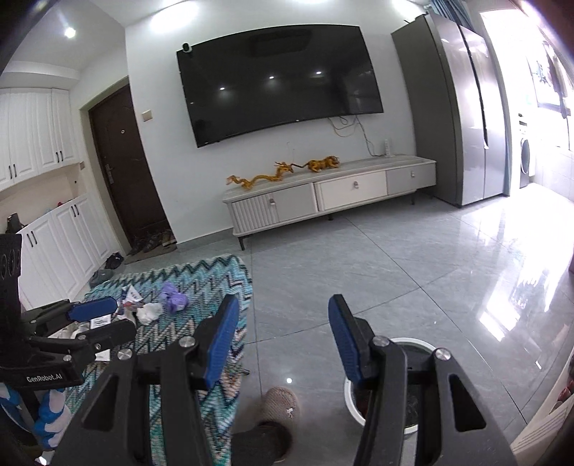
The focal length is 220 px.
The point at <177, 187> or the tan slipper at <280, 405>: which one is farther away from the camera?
point at <177, 187>
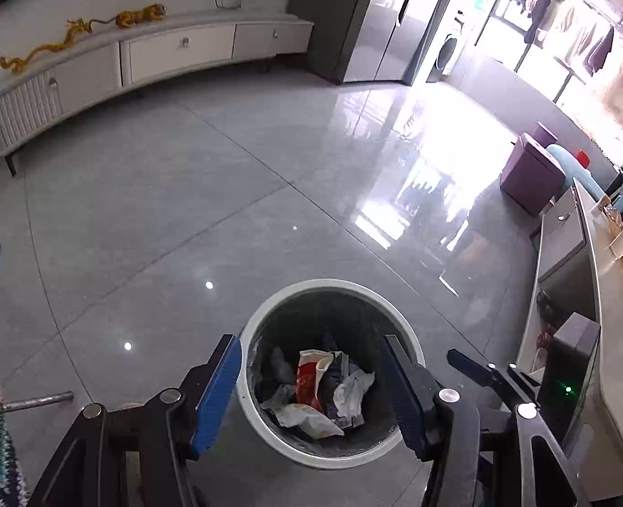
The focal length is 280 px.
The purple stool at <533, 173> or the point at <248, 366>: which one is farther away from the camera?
purple stool at <533, 173>
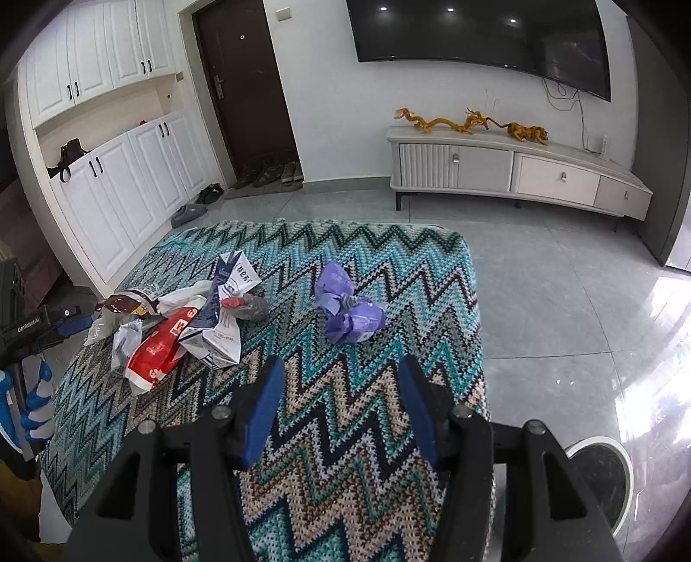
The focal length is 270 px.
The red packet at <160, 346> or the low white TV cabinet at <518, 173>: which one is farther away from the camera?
low white TV cabinet
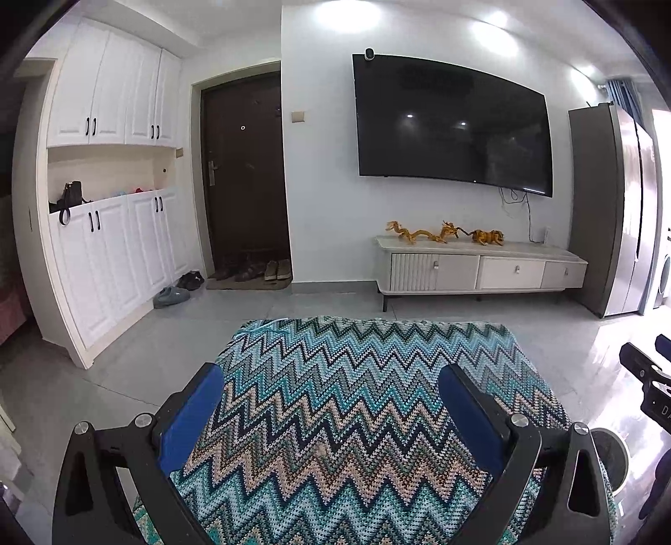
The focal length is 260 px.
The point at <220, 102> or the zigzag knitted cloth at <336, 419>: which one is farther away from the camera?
point at <220, 102>
